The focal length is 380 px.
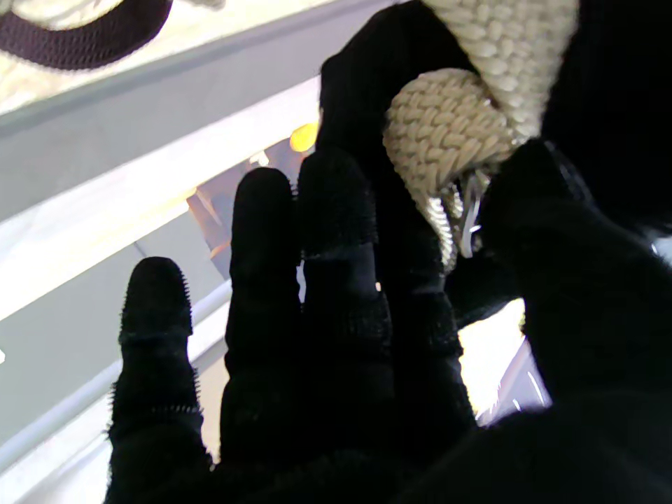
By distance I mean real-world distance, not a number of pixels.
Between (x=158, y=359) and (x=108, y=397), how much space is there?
0.298 meters

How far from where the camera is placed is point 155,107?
40.7cm

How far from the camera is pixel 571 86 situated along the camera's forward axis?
0.348ft

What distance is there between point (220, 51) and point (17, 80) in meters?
0.219

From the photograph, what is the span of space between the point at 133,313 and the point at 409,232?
89 millimetres

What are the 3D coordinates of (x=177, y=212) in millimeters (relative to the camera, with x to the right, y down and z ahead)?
(-168, -42, 404)

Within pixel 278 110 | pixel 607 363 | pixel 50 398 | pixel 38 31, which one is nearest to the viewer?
pixel 607 363

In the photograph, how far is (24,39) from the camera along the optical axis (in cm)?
20.8

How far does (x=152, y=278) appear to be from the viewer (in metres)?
0.122

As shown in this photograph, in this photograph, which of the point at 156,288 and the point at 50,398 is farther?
the point at 50,398

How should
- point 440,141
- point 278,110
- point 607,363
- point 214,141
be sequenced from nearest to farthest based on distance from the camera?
point 607,363 < point 440,141 < point 214,141 < point 278,110

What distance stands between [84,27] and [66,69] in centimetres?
3.3

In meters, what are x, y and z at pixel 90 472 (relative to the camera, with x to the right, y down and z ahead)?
(-0.215, 0.193, 0.331)

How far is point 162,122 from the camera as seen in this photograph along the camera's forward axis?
408 mm

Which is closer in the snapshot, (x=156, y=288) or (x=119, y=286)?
(x=156, y=288)

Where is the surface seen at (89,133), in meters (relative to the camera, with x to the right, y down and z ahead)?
(-0.241, -0.116, 0.370)

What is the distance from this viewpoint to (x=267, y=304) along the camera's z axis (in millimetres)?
103

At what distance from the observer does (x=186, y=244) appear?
1.324 ft

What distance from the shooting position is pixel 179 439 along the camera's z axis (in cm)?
10.1

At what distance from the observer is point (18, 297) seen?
1.063ft

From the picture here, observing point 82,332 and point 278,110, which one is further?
point 278,110

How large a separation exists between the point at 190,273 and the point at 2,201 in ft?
0.554

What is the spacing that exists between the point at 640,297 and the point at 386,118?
0.080 metres
